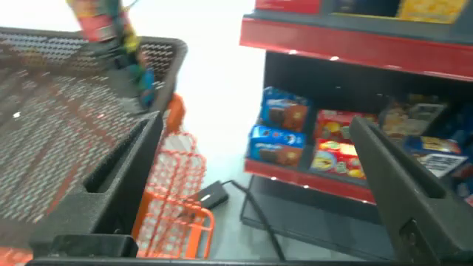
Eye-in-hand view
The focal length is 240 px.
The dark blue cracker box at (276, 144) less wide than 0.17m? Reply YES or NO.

YES.

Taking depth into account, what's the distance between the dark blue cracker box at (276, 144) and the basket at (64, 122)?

0.418m.

